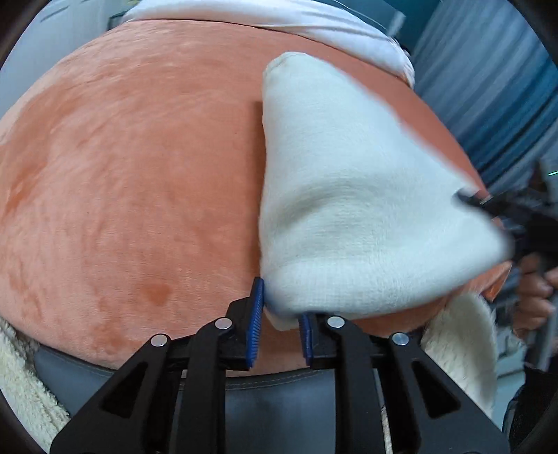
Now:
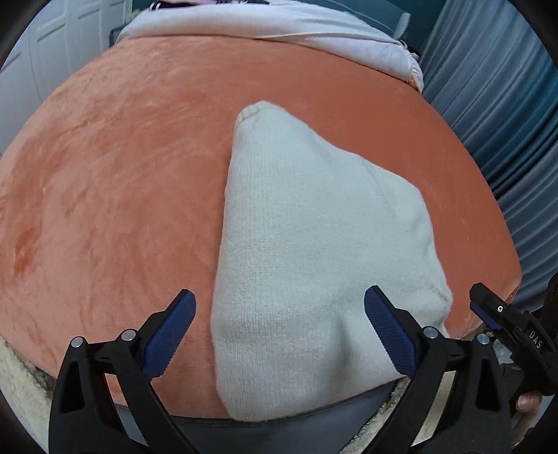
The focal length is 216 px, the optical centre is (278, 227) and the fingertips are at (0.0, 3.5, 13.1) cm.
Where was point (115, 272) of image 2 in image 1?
[137, 191]
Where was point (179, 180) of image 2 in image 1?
[207, 118]
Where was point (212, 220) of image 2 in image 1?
[244, 150]
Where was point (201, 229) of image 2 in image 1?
[234, 155]
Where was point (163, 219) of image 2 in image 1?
[193, 146]
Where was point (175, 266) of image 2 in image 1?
[208, 185]
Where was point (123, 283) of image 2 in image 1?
[146, 201]
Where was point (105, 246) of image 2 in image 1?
[125, 167]
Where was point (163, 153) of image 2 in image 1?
[188, 98]
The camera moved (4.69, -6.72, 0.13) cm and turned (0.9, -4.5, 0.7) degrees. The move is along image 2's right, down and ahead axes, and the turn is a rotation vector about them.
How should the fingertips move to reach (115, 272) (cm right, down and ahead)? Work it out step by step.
Same point in image 1: (137, 191)
Lens distortion: too large to triangulate
Estimated depth ≈ 15.4 cm
Right of the camera ≈ -15.1 cm
Down from the camera ≈ 4.1 cm
Offset = (right, down, depth) - fingertips = (-15.1, 4.1, 15.4) - (0.0, 3.5, 13.1) = (-15.1, 0.6, 2.3) cm
If I closed now, would that point be between the fingertips? no
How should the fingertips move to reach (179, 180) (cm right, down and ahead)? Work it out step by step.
Same point in image 1: (207, 118)
Lens distortion: too large to triangulate
Estimated depth ≈ 21.3 cm
Right of the camera ≈ -10.7 cm
Down from the camera ≈ -5.2 cm
Offset = (right, down, depth) - fingertips = (-10.7, -5.2, 21.3) - (0.0, 3.5, 13.1) = (-10.7, -8.7, 8.2) cm
If I closed now, would that point be between the fingertips? no
